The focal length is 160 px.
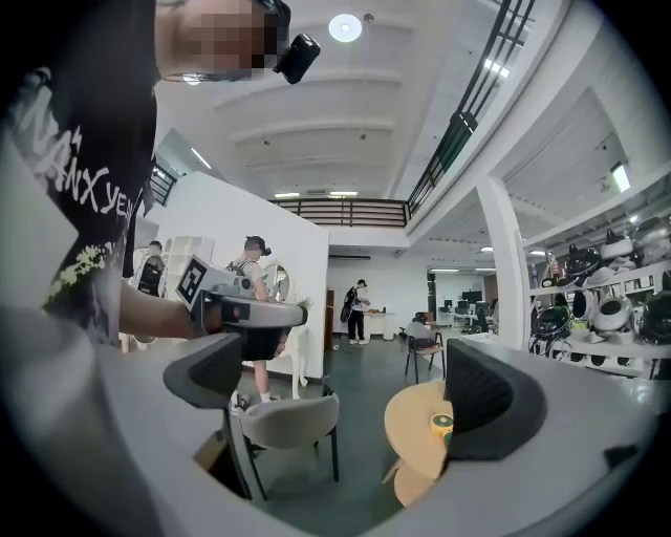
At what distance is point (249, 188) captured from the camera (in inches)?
253.47

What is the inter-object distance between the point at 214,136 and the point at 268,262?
17.823 ft

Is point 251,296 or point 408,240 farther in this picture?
point 408,240

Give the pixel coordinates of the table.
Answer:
(411,420)

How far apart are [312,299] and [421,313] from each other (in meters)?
3.040

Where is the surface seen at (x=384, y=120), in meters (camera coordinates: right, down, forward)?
(1.383, -4.181, 3.550)

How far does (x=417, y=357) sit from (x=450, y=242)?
109.38 inches

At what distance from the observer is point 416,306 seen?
4327 millimetres

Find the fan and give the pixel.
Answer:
[442, 424]

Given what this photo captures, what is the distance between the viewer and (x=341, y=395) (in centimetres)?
154.8

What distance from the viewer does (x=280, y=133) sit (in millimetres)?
4186

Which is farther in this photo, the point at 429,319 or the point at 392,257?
the point at 392,257

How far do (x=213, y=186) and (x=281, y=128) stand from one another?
3.226m

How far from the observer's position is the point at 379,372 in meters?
2.143

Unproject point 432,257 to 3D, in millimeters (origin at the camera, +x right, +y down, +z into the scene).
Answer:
(3311, -271, 5005)

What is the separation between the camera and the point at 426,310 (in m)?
4.284

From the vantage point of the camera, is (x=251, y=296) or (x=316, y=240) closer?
(x=251, y=296)

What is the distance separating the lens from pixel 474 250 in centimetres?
347.3

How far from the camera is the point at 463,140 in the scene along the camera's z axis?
1521mm
